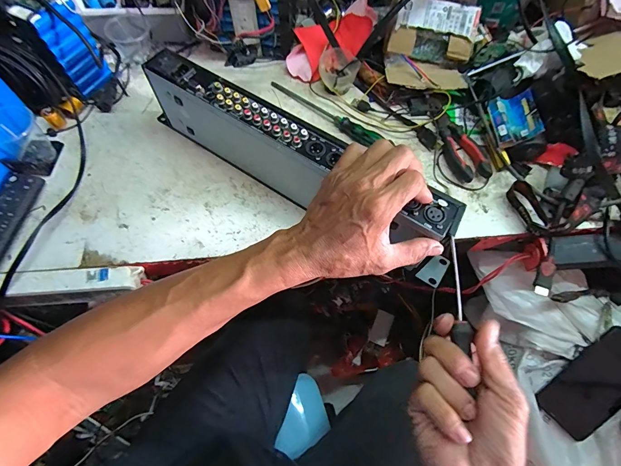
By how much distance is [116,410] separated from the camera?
0.716 meters

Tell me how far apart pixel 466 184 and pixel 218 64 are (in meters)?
0.461

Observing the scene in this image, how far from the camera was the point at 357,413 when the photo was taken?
0.567m

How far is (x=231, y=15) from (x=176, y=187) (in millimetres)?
285

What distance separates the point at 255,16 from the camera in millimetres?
525

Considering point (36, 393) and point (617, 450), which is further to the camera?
point (617, 450)

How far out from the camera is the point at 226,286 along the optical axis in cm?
31.6

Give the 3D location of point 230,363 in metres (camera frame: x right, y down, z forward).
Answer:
(-0.132, 0.214, 0.555)

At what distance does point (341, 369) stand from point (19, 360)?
65.0cm

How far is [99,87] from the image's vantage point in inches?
21.72

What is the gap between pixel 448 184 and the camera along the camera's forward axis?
19.28 inches

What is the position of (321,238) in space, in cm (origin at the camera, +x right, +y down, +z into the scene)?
(1.0, 0.5, 31.7)

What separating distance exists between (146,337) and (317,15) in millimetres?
546

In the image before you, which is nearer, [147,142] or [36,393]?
[36,393]

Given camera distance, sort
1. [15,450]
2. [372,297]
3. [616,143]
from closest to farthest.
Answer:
[15,450]
[616,143]
[372,297]

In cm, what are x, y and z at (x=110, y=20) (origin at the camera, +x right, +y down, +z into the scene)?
(-32.0, -34.1, 54.4)

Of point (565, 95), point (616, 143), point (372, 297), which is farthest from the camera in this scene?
point (372, 297)

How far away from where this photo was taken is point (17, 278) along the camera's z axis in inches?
16.29

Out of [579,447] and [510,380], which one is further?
[579,447]

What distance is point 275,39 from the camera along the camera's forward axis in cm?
56.5

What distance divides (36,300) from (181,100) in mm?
309

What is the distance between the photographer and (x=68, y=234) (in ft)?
1.453

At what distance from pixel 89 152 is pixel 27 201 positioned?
0.105 metres
